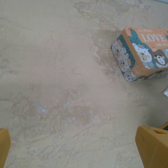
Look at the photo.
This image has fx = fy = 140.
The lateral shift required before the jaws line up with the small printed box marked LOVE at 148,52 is 19.1 cm right.
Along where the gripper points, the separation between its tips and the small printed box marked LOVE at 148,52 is 26.5 cm.
